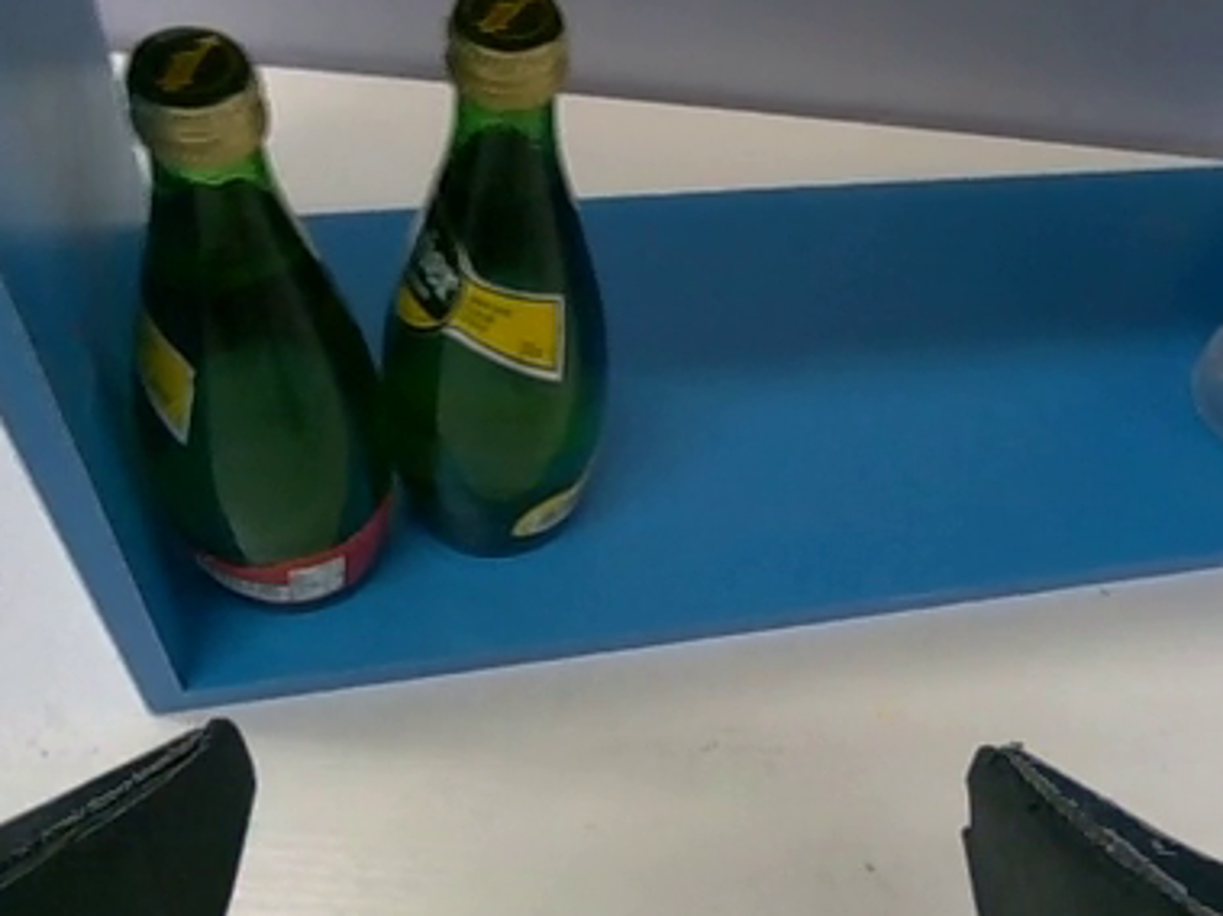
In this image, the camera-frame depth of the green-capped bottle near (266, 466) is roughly 0.35 m.
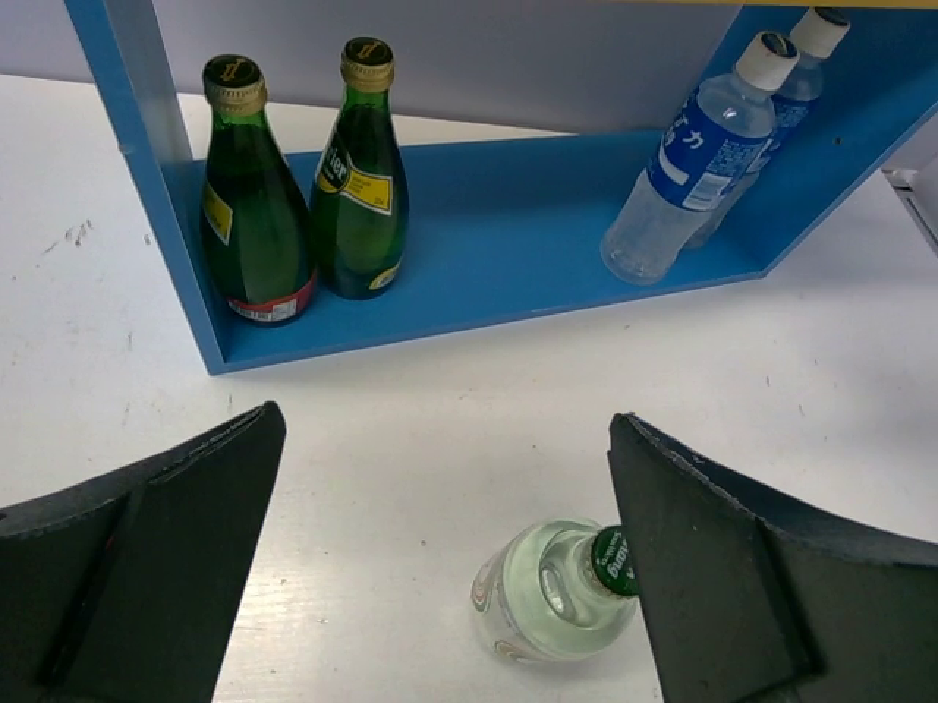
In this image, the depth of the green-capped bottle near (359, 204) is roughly 0.36 m.
